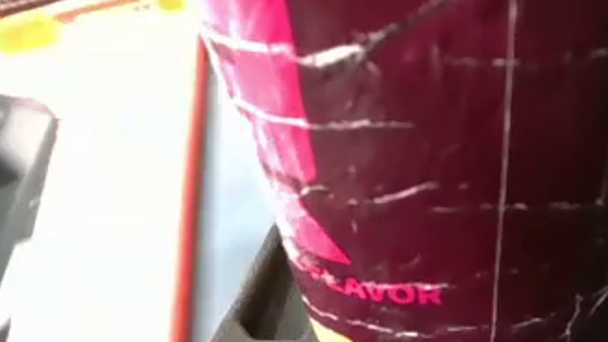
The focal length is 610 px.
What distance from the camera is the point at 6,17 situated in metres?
0.704

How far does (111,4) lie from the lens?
699mm

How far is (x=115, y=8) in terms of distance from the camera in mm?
702

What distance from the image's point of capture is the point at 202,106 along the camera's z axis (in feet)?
1.015

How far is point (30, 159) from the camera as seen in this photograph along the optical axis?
18.45 inches

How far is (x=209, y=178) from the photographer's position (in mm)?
270

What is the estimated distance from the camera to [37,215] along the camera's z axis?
465 millimetres

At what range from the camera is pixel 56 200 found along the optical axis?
1.612ft
